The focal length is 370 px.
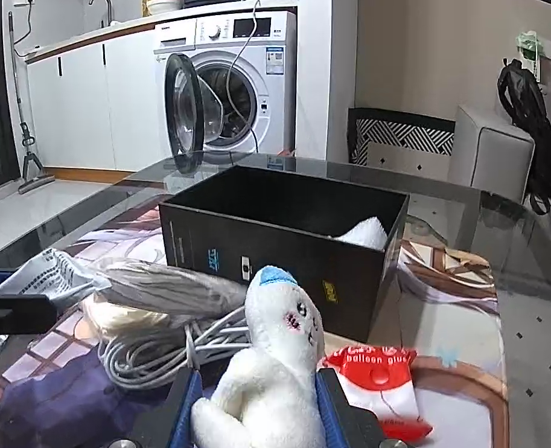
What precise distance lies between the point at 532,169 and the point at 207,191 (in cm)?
103.2

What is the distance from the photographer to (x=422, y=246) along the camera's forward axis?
38.2 cm

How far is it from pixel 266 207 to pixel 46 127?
2278 mm

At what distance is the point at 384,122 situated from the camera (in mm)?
1753

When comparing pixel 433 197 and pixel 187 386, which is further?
pixel 433 197

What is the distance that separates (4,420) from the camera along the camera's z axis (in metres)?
0.16

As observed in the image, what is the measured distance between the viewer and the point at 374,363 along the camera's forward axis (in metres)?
0.20

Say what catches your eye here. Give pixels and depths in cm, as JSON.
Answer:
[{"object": "white plush toy", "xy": [269, 403], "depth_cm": 8.8}]

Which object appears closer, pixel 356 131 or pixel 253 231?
pixel 253 231

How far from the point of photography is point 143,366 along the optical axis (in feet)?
0.65

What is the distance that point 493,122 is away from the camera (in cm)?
102.5

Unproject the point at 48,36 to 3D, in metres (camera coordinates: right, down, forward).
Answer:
(-1.487, -1.364, 1.944)

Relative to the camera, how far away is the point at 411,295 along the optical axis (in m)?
0.30

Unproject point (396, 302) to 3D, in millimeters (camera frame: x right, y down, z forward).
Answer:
(101, 62, 290)

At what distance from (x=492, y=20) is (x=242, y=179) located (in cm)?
172.9

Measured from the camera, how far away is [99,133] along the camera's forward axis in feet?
6.16

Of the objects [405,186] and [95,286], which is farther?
[405,186]

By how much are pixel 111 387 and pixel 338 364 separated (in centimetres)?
14.3
